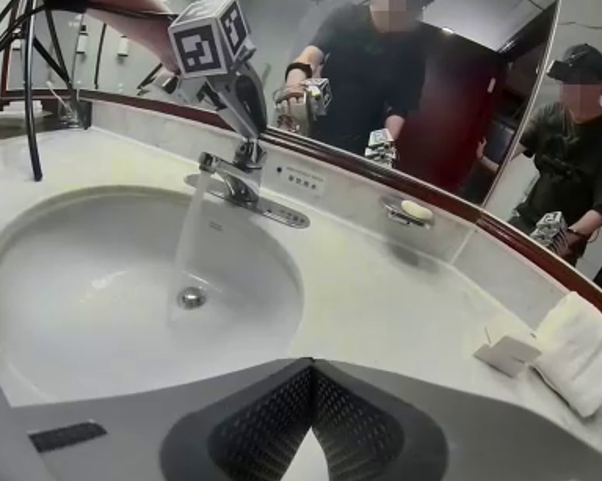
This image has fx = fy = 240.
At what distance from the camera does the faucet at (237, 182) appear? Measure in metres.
0.395

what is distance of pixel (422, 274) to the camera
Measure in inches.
15.0

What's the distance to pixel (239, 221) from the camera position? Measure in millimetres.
395

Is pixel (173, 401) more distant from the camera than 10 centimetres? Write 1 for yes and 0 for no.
0

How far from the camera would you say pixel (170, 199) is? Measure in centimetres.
40.6

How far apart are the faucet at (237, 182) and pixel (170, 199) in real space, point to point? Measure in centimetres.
13.5

